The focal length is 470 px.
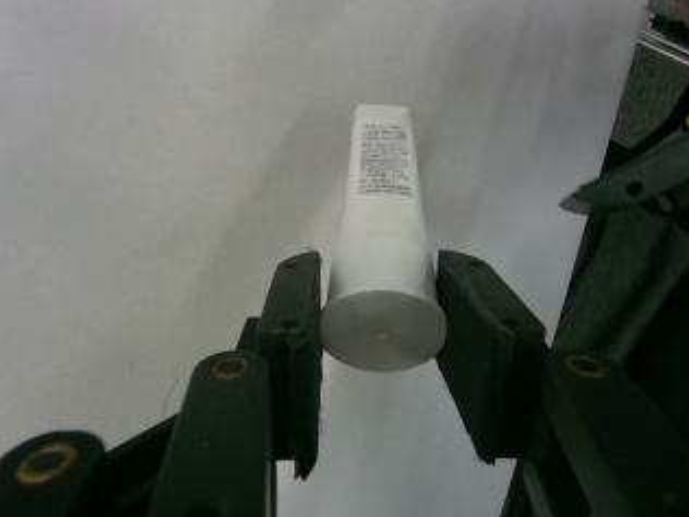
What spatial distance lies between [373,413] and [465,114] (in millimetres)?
131

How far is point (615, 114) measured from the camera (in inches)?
8.69

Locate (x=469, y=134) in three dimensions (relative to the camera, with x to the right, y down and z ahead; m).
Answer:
(0.054, -0.054, 0.205)

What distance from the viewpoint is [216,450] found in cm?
5.3

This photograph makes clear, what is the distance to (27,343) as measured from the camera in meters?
0.158

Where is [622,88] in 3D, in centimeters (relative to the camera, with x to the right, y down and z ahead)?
(13.2, -8.1, 22.4)

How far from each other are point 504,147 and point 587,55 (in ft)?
0.225

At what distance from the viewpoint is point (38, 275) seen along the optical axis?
0.537 ft

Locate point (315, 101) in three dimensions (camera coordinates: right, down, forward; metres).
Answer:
(-0.012, -0.065, 0.196)

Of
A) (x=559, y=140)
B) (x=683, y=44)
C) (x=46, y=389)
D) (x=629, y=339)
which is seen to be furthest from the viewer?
(x=683, y=44)

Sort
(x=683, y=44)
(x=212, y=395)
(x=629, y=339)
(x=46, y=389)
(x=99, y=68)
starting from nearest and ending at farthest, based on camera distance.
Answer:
(x=212, y=395) → (x=46, y=389) → (x=99, y=68) → (x=629, y=339) → (x=683, y=44)

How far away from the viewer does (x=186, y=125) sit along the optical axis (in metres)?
0.185

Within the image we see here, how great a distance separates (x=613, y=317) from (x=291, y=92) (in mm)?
225

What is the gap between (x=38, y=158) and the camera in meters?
0.172

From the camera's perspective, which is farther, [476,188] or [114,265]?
[476,188]

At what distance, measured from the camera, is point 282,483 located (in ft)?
0.532

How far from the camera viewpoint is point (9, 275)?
0.532 ft

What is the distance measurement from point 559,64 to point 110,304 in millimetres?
219

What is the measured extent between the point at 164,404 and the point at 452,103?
16.6 centimetres

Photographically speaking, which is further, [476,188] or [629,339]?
[629,339]

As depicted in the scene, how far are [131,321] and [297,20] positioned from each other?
141mm

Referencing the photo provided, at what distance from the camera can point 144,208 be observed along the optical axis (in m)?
0.175

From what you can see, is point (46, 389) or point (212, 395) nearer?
point (212, 395)
